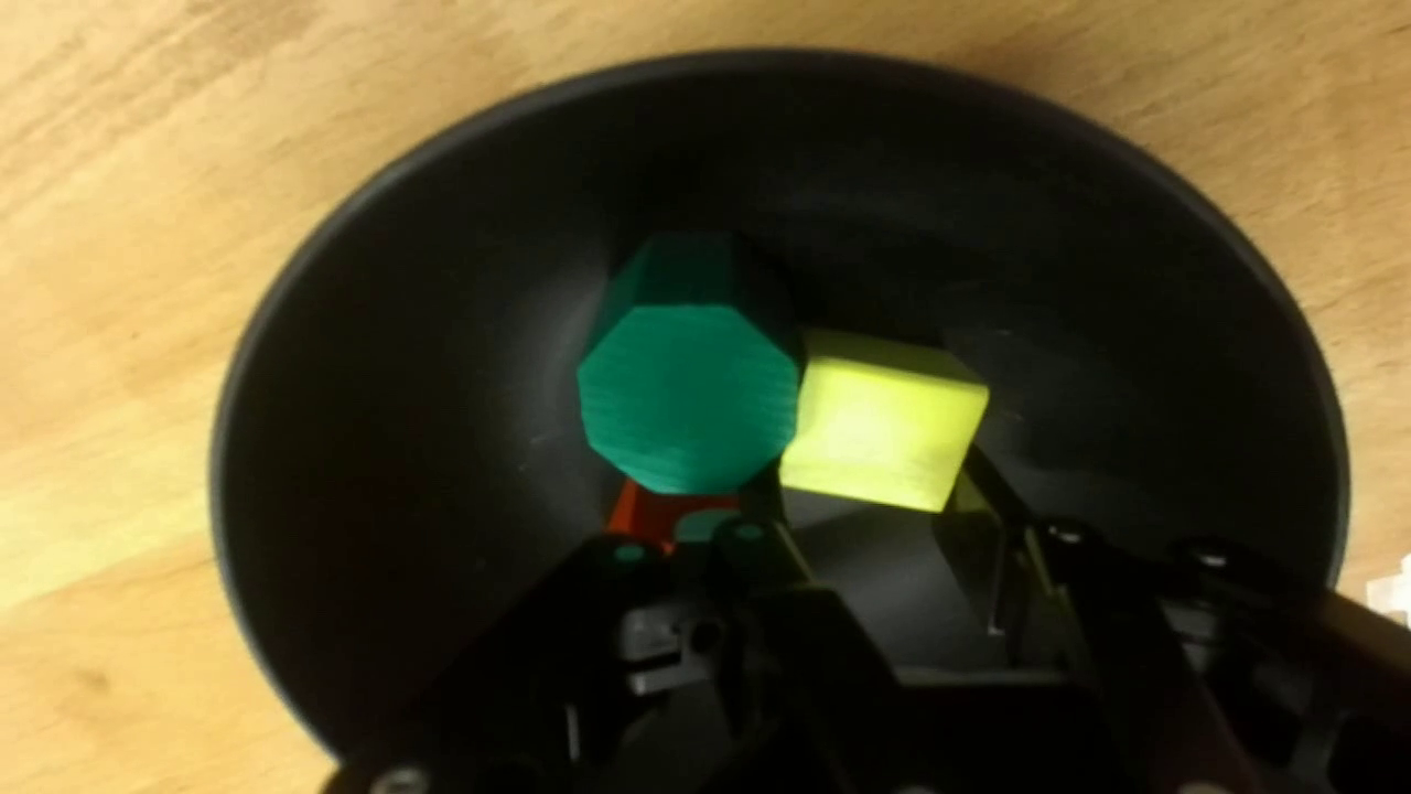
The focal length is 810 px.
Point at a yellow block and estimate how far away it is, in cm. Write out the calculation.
Pixel: (882, 437)
Endpoints: (871, 502), (901, 344)
Size in the image = √((901 - 871)² + (502 - 344)²) = 161 px
Actual size ≈ 3.2 cm
Depth = focal length × actual size / size in the image = 810 × 3.2 / 161 = 16.1 cm
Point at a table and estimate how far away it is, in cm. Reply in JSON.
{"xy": [111, 364], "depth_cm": 18.6}
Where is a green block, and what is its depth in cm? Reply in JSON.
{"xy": [689, 397], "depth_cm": 13.8}
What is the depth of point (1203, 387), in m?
0.14
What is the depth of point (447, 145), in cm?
10.9
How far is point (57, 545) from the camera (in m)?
0.21
